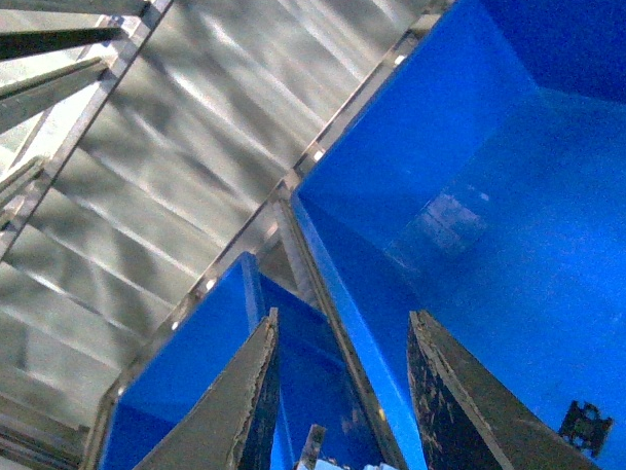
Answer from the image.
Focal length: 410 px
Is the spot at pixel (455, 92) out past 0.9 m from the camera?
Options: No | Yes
No
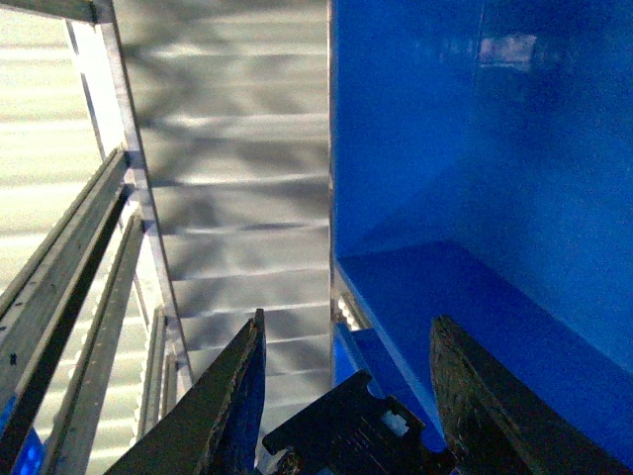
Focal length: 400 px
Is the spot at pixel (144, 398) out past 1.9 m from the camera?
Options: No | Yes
No
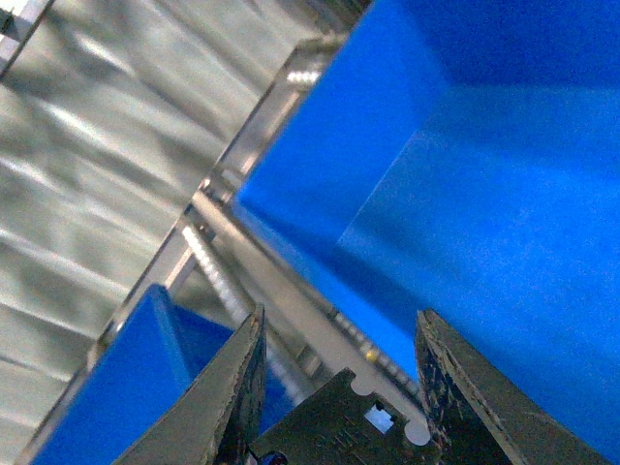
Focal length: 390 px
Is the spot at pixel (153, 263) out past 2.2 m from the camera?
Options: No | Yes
No
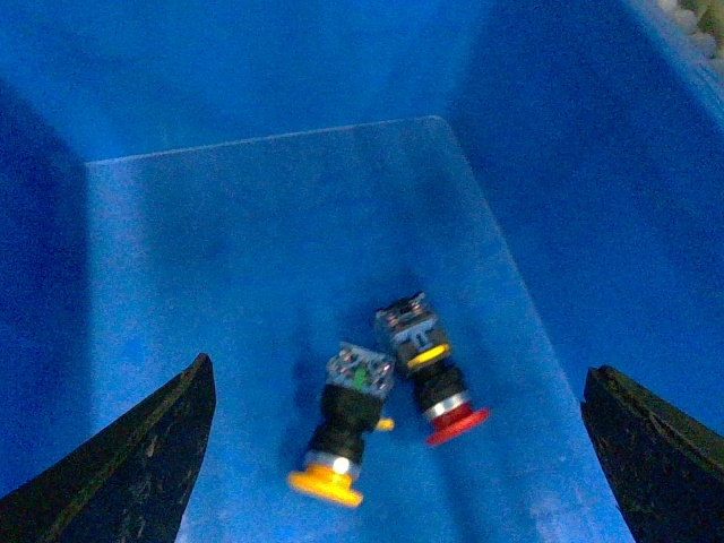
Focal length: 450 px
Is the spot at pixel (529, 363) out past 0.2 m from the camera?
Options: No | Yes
Yes
